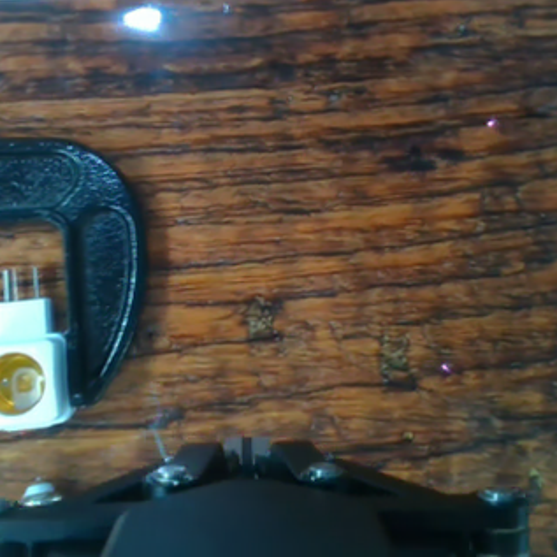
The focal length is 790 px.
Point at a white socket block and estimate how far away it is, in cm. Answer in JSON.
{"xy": [44, 348], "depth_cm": 37.8}
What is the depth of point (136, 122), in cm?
43.4
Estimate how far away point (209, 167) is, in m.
0.436
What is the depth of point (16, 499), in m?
0.415
